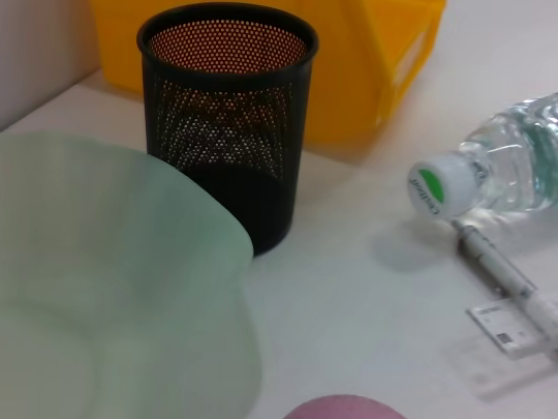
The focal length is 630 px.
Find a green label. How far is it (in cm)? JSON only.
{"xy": [430, 178], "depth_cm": 31.8}
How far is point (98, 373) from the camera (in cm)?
26.4
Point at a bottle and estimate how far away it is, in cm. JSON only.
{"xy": [503, 170], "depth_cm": 32.4}
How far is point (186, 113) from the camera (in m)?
0.28
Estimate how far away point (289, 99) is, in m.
0.28
